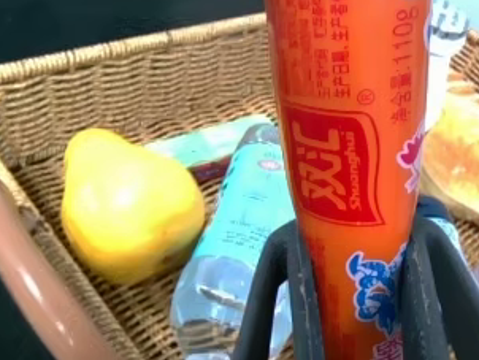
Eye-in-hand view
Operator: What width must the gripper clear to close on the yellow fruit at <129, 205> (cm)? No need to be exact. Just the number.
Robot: 7
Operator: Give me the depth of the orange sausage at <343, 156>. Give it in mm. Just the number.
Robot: 92
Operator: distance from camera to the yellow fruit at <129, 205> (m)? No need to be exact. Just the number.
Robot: 0.23
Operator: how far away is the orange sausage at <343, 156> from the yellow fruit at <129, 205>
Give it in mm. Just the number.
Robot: 163
